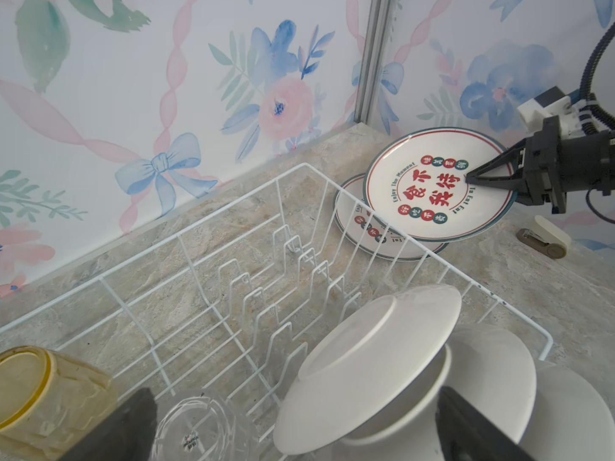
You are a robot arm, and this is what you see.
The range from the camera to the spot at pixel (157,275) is 41.5 cm.
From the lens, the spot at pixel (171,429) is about 20.4 cm away.
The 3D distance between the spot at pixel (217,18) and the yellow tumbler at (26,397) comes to 47.0 cm.
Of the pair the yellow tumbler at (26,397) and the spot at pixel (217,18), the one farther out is the spot at pixel (217,18).
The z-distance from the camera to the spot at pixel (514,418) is 15.8 cm.
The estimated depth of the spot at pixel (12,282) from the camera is 39.8 cm.
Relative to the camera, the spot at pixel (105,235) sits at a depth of 46.2 cm.
